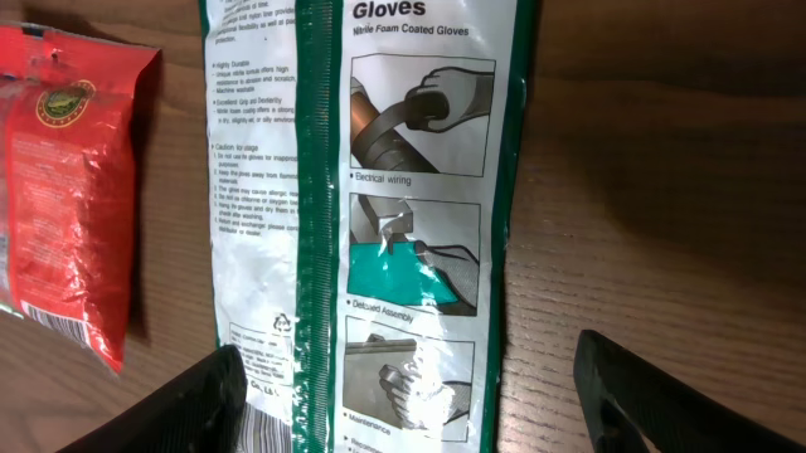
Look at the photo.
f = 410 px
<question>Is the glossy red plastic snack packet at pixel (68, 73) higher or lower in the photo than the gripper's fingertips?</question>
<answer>higher</answer>
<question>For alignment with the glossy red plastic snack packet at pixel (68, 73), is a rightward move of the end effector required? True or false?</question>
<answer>false</answer>
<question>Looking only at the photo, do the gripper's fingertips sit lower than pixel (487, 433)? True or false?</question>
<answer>false</answer>
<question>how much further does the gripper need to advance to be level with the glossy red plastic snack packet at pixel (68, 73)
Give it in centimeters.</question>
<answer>approximately 13.3 centimeters</answer>
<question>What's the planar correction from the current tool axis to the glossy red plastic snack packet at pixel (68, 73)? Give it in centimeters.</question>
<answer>left: 15.9 centimeters / up: 5.7 centimeters</answer>
